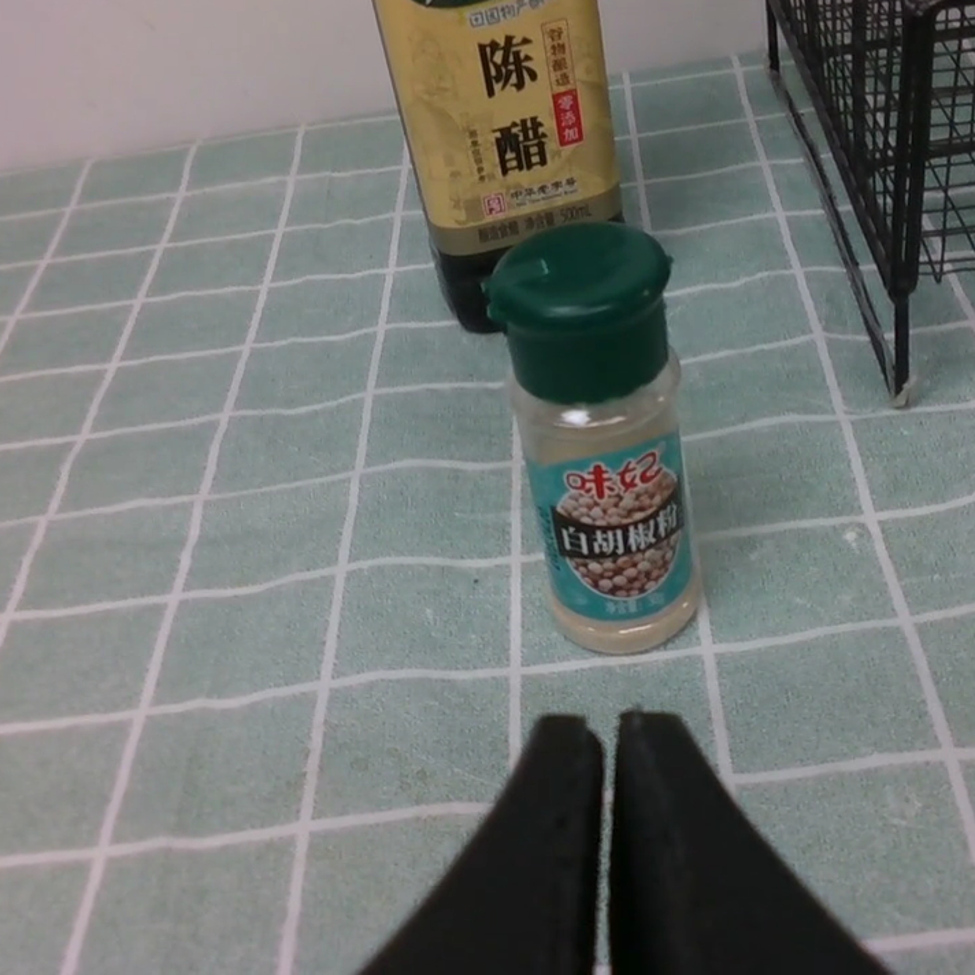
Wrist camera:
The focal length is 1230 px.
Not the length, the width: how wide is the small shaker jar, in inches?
1.4in.

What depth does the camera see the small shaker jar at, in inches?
10.6in.

